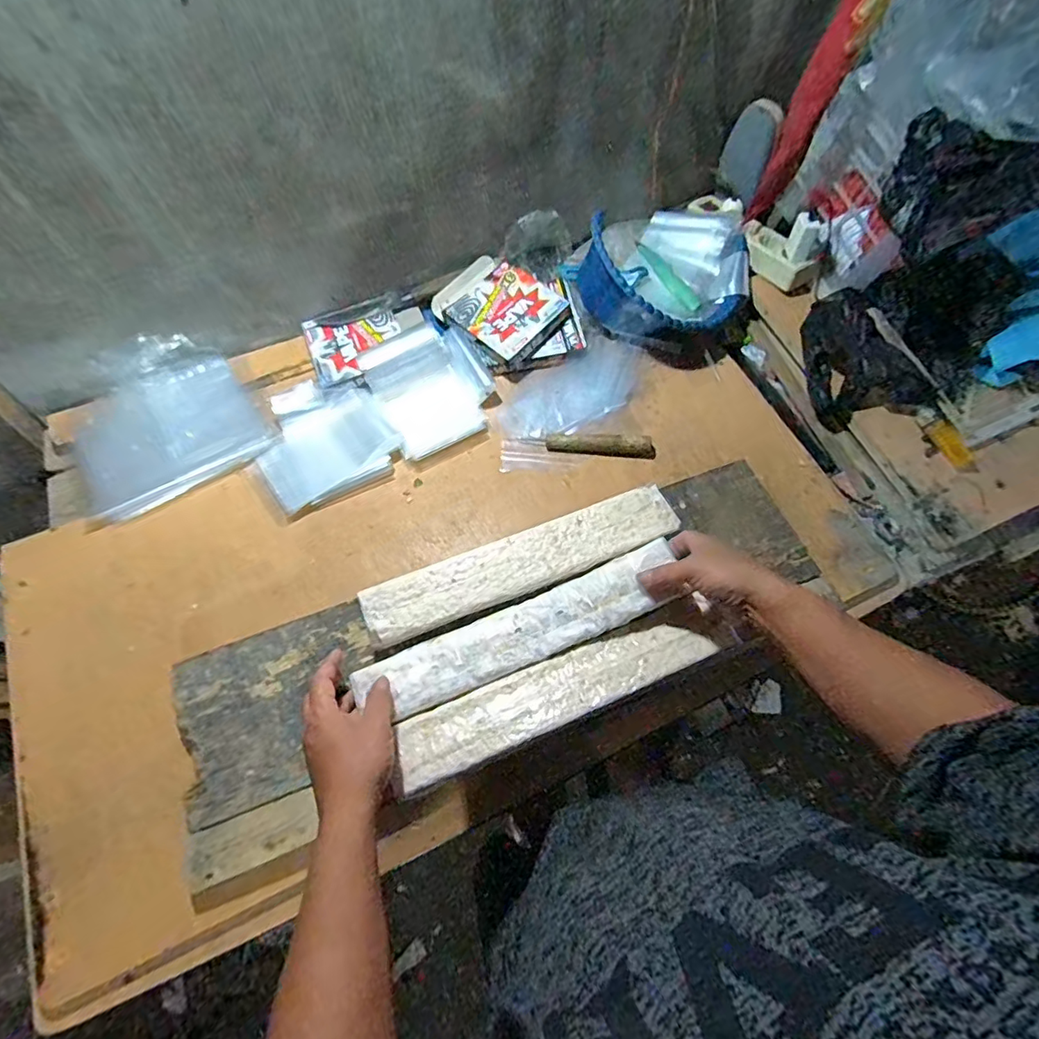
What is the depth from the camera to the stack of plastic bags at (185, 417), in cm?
74.3
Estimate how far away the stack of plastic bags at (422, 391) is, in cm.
76.6
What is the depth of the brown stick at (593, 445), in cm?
73.7
